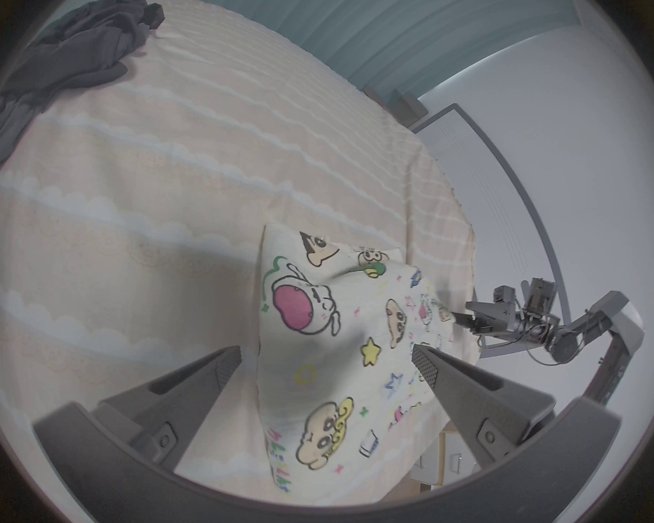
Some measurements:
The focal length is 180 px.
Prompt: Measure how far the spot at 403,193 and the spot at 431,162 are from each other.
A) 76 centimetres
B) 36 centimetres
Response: B) 36 centimetres

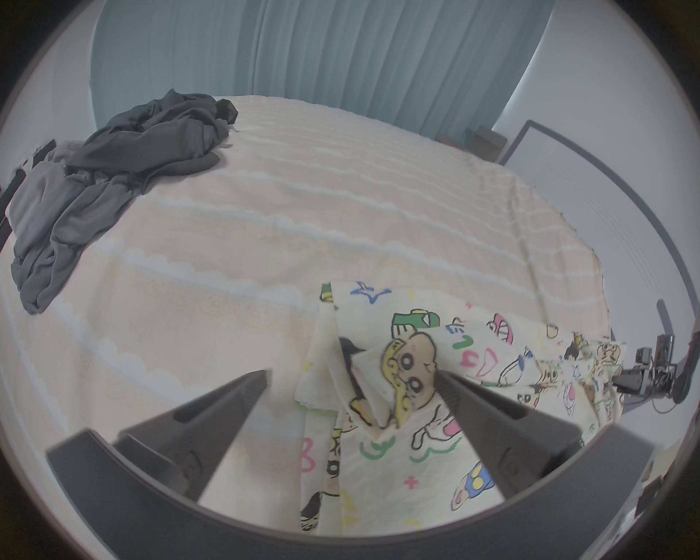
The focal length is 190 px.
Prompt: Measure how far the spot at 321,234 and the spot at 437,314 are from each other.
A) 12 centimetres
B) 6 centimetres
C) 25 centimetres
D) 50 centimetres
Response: A) 12 centimetres

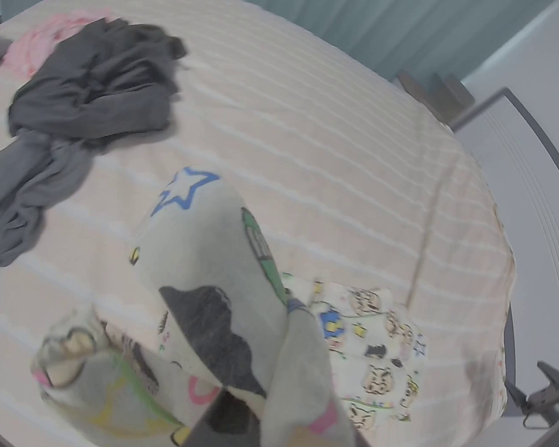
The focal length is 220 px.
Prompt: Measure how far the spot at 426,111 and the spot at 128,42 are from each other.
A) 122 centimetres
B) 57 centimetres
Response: A) 122 centimetres

